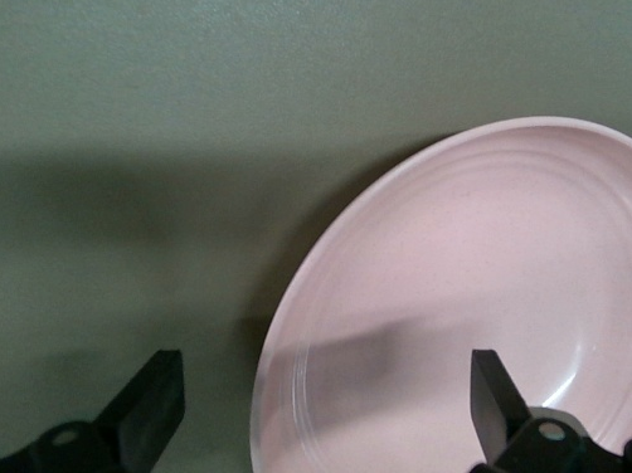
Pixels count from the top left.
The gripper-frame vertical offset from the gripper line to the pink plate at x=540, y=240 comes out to 0.033 meters up.
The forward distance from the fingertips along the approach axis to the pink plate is 0.037 meters.
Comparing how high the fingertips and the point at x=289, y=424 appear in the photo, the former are higher.
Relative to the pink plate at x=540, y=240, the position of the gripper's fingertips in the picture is lower.
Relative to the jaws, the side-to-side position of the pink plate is 0.084 meters right.
